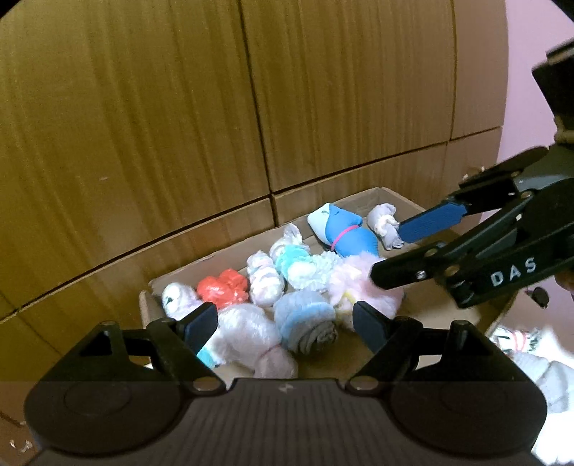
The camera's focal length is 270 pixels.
(1) Identify the one closer to the camera: point (121, 127) or point (202, 258).
Solution: point (121, 127)
(2) Please tell me the depth of point (264, 272) as seen from the camera. Report lengths in cm.
Solution: 23.8 centimeters
(3) Distance of point (217, 92) from camera < 24 centimeters? Answer yes or no.
Solution: yes
(4) Tell me the distance between point (121, 127) and point (264, 272). Report lengths in cm.
Solution: 17.4 centimeters
(5) Which is the closer of the two, point (245, 235) or point (277, 308)?
Solution: point (277, 308)
